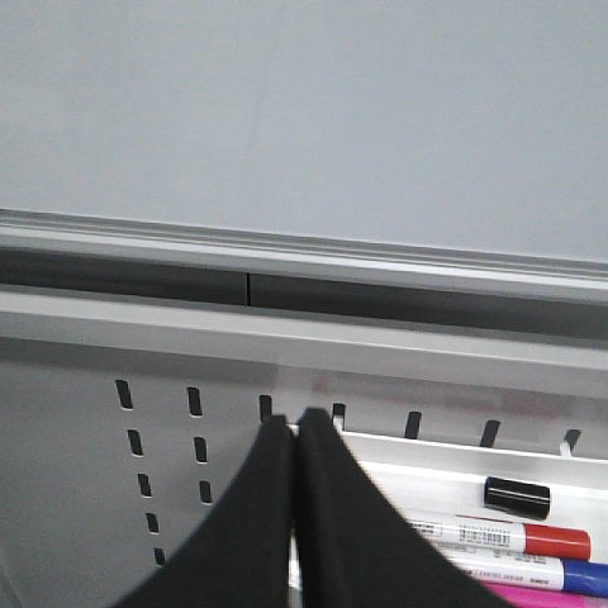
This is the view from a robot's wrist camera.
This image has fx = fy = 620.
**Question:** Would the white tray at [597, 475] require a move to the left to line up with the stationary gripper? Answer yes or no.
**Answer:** Yes.

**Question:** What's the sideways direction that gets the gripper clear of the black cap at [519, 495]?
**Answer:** Left.

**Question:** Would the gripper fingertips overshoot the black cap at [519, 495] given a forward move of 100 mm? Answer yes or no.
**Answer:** No.

